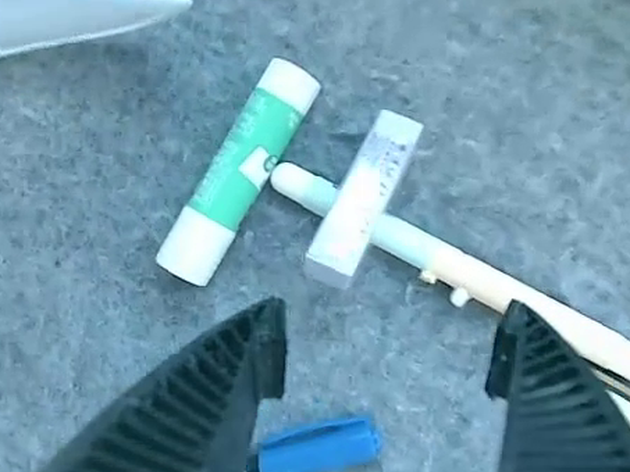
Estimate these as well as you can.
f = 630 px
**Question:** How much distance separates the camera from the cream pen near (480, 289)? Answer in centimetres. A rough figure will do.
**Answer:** approx. 20 cm

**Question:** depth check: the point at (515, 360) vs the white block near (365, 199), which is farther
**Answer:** the white block near (365, 199)

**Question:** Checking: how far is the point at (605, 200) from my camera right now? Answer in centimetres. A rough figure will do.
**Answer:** approx. 21 cm

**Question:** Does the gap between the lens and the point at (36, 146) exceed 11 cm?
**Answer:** yes

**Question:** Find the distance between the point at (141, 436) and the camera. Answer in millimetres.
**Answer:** approx. 92 mm

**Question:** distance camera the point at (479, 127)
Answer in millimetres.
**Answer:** approx. 216 mm

